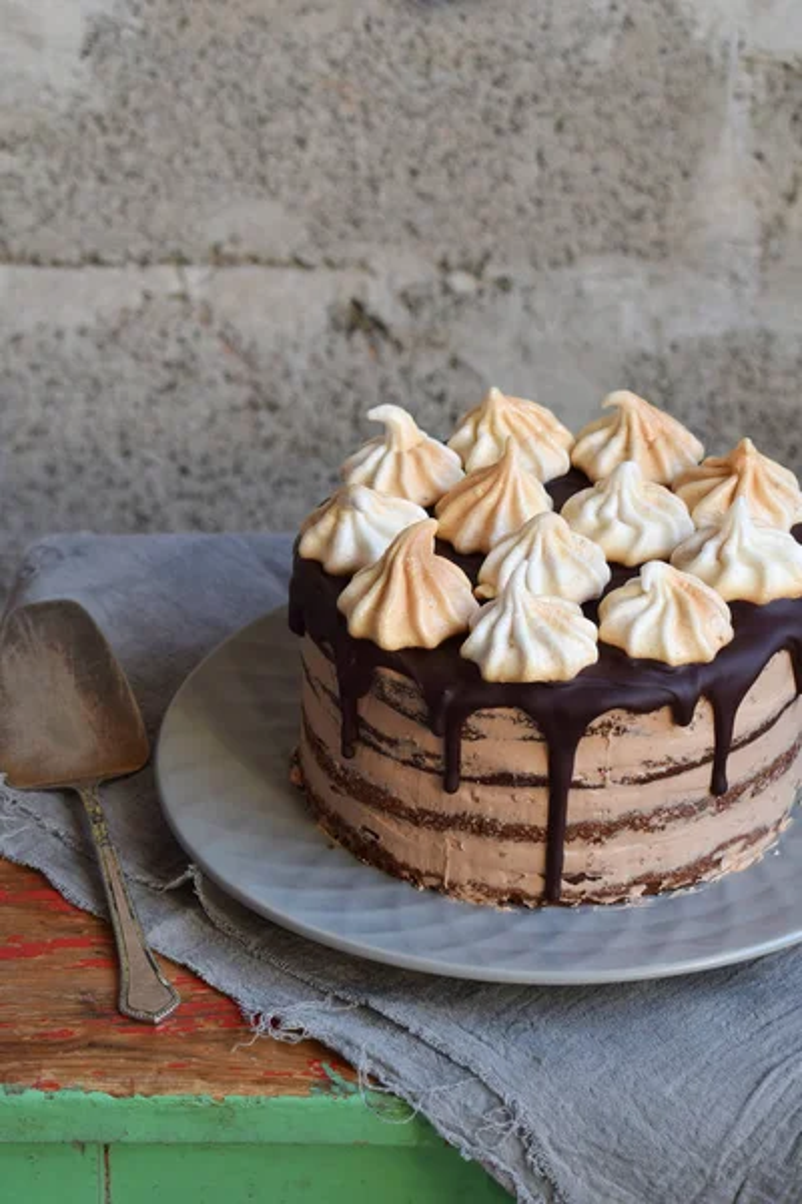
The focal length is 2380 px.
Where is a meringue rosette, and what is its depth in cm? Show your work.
Pixel: (410, 594)
Edges: (347, 623), (462, 570)
Span in the image = √((462 − 347)² + (623 − 570)²) = 127 px
True span ≈ 4.2 cm
Distance = focal length × true span / span in the image = 2380 × 4.2 / 127 = 78.7 cm
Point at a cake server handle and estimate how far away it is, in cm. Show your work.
Pixel: (127, 930)
Edges: (87, 787), (155, 1022)
Span in the image = √((155 − 87)² + (1022 − 787)²) = 245 px
True span ≈ 8.0 cm
Distance = focal length × true span / span in the image = 2380 × 8.0 / 245 = 77.7 cm
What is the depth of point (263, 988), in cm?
77.6
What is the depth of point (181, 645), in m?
0.990
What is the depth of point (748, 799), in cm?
81.8
